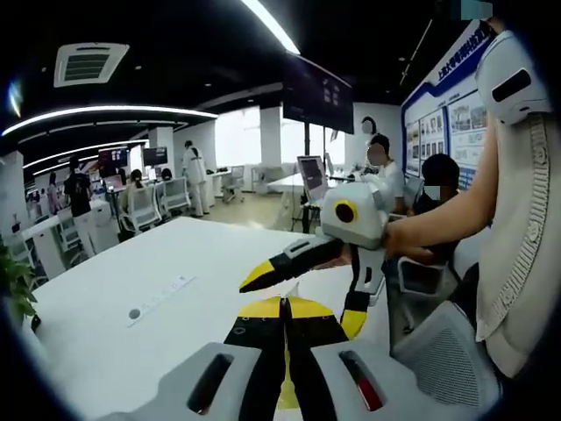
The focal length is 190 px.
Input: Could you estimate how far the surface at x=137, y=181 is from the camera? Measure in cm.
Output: About 197.1 centimetres.
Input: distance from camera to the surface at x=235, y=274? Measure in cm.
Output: About 55.3 centimetres.
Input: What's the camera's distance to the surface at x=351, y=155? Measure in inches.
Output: About 168.8 inches.
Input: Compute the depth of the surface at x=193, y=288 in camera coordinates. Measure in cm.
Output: About 46.6 centimetres.
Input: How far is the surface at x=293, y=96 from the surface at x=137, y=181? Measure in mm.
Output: About 2449 millimetres.
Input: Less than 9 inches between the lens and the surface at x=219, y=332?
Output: No.
